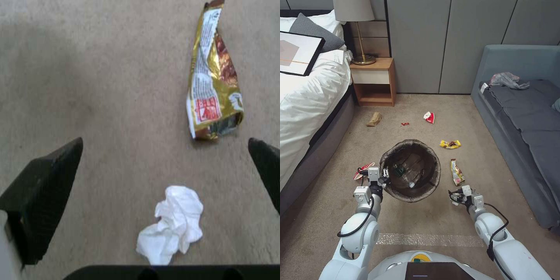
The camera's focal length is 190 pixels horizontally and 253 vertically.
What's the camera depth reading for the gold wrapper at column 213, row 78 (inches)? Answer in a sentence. The gold wrapper at column 213, row 78 lies at roughly 10.9 in from the camera.
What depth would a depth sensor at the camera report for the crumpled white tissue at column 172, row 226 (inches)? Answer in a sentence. Seen from the camera, the crumpled white tissue at column 172, row 226 lies at a depth of 7.9 in.
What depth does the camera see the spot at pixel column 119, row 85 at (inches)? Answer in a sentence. Measured from the camera, the spot at pixel column 119, row 85 is 11.6 in away.
